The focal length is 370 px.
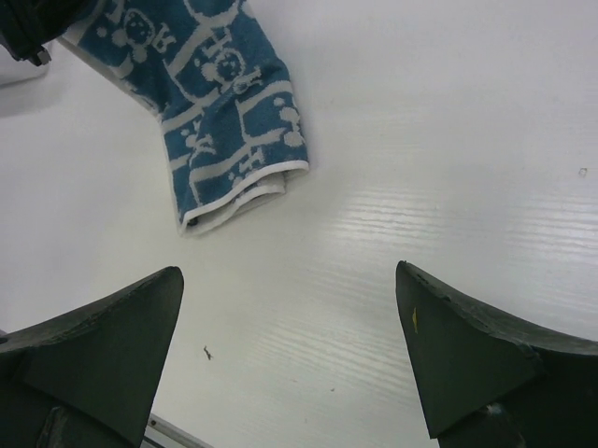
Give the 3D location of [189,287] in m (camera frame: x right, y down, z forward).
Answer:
(-0.097, 0.052, 0.320)

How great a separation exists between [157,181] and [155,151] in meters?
0.031

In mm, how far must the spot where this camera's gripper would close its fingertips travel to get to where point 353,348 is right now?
122

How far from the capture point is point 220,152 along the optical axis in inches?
11.87

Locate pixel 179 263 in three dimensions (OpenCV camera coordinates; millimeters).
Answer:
(-107, 33, 328)

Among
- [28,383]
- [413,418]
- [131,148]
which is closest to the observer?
[28,383]

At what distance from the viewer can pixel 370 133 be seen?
0.258 m

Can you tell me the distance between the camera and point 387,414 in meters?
0.231

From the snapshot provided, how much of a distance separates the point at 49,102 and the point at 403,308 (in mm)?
532

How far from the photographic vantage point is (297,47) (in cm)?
29.6

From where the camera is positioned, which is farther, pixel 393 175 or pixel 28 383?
pixel 393 175

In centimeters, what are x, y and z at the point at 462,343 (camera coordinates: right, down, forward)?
(3.9, 2.8, 8.8)

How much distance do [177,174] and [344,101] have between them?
0.156 meters

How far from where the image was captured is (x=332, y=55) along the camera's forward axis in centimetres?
28.0

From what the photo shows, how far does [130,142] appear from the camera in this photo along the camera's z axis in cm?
38.3

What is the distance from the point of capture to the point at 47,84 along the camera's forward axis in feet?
1.589

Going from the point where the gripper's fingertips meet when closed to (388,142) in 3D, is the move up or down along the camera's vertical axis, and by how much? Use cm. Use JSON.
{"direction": "up", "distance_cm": 7.7}

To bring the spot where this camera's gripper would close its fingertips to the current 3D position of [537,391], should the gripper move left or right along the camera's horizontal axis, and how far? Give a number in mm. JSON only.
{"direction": "right", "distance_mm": 44}

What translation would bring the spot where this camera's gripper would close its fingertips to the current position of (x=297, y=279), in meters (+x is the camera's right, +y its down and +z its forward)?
(0.003, 0.020, 0.122)

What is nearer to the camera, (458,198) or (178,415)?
(458,198)

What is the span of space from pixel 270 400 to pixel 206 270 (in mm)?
116

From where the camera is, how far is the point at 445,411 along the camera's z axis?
9.9 cm

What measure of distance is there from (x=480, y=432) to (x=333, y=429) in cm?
19.1

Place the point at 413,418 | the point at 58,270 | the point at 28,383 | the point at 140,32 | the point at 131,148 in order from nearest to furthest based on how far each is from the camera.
the point at 28,383 → the point at 413,418 → the point at 140,32 → the point at 131,148 → the point at 58,270

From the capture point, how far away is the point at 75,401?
79 millimetres

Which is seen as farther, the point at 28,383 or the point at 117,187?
the point at 117,187

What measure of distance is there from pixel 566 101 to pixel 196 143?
259mm
